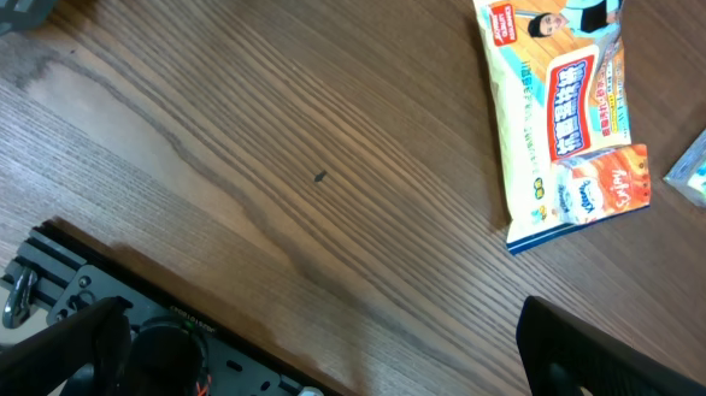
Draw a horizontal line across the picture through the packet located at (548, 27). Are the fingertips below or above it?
The fingertips appear below the packet located at (548, 27) in the picture.

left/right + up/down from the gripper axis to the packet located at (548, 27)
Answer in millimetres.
The gripper should go 167 mm to the right and 48 mm up.

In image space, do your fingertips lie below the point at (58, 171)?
Yes.

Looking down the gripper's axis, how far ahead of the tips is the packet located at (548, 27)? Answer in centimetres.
Estimated 23.8 cm.

